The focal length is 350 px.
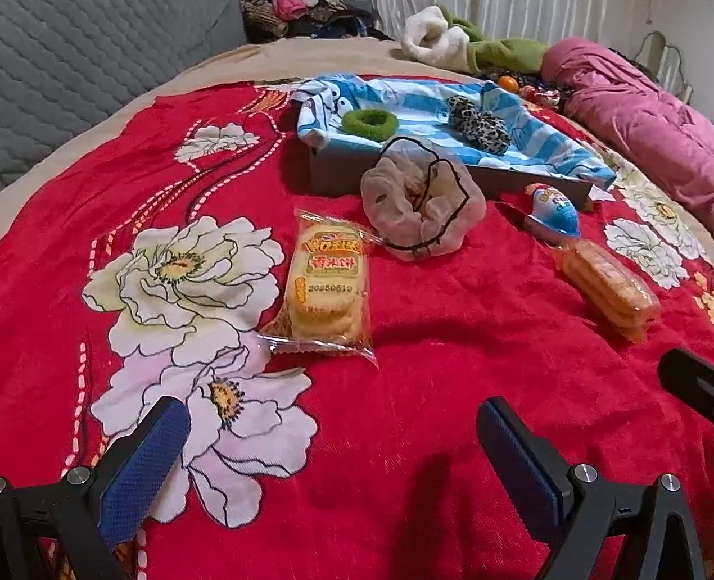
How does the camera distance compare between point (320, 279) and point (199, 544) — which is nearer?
point (199, 544)

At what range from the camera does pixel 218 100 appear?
459 millimetres

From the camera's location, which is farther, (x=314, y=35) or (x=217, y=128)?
(x=314, y=35)

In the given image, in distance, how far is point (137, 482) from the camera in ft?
0.22

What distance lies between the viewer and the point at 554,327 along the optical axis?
7.16 inches

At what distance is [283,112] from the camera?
1.343 ft

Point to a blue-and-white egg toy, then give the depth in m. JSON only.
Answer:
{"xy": [555, 212], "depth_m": 0.242}

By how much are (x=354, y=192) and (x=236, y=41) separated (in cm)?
150.8

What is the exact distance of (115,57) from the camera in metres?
0.53

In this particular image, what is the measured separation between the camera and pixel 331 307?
0.16 meters

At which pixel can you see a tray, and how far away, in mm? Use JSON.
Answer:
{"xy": [425, 122], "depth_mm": 439}

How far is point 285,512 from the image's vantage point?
108 millimetres

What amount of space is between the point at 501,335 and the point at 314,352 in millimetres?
101

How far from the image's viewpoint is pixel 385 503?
0.11 m

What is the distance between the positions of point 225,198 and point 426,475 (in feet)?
0.79

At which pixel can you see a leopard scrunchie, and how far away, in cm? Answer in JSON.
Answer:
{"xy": [478, 123], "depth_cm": 37.5}

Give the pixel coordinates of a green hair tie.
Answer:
(369, 123)

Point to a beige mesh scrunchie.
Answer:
(422, 207)

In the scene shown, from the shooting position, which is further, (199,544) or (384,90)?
(384,90)

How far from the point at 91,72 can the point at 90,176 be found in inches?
19.95

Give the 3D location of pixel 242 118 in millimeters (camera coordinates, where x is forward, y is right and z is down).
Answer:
(369, -136, -209)

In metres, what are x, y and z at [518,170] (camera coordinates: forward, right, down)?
(0.295, 0.156, -0.115)
